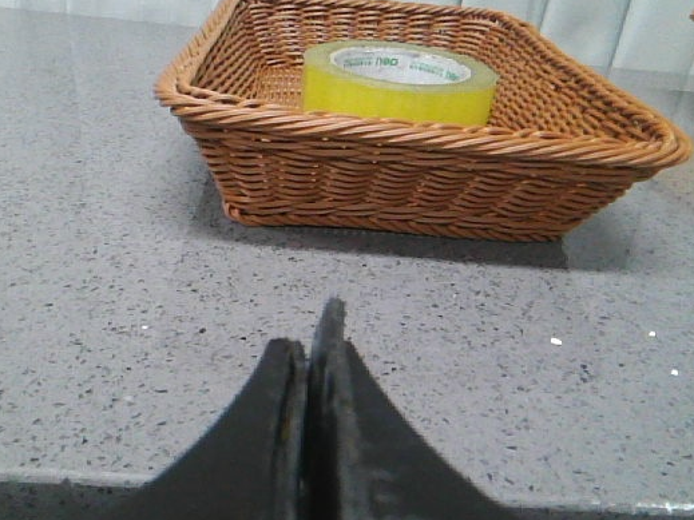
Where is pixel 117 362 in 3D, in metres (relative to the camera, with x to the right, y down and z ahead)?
(-0.078, 0.035, 0.221)

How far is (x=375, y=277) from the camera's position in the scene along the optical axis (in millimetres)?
290

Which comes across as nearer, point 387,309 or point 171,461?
point 171,461

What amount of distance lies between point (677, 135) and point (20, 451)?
0.943 ft

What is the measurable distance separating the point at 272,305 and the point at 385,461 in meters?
0.19

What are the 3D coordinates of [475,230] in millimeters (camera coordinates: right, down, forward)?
(63, -15, 325)

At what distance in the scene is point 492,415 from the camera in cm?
22.3

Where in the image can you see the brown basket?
(423,174)

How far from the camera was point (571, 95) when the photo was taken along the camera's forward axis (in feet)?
1.31

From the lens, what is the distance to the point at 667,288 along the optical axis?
314 mm

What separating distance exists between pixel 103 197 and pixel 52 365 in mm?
132

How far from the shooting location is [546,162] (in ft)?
0.92

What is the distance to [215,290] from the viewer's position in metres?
0.27

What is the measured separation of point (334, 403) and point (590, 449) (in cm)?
15.5

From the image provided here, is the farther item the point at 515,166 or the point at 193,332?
the point at 515,166

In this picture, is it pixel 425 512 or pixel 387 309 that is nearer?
pixel 425 512

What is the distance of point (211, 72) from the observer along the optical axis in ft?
1.21

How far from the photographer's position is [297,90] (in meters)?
0.50
